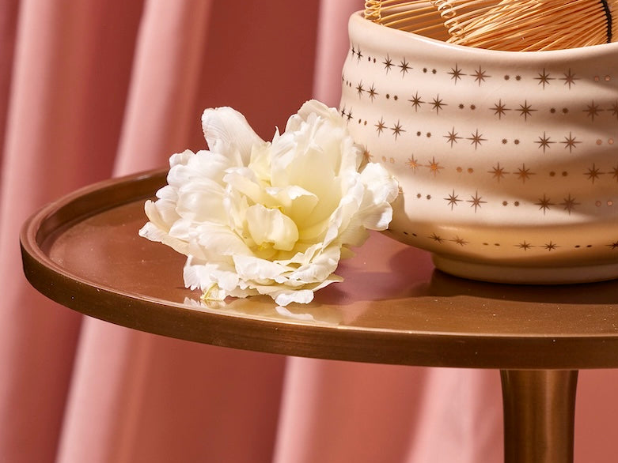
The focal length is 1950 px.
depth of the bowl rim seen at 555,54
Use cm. 56.1cm, roughly.
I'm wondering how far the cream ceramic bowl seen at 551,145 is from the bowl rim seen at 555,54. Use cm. Around 2.6cm, point to point.
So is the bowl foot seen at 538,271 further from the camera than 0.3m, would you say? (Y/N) Y.
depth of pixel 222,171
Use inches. Pixel 222,171 sits about 22.7in away.
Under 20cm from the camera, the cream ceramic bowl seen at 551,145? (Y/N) N.
